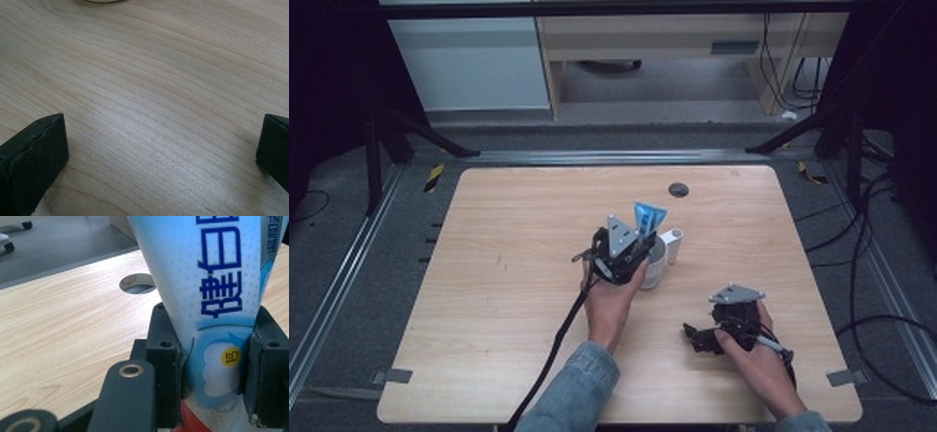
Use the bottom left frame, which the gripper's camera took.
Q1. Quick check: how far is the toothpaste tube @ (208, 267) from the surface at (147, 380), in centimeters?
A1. About 3.2 centimeters apart.

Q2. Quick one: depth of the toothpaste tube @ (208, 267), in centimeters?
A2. Looks like 7.5 centimeters.

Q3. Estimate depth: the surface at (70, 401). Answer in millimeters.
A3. 248 millimeters.

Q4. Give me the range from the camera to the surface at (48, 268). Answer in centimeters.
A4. Around 164.3 centimeters.

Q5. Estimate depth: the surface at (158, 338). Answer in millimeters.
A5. Close to 84 millimeters.

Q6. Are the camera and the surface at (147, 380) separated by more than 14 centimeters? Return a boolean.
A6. false

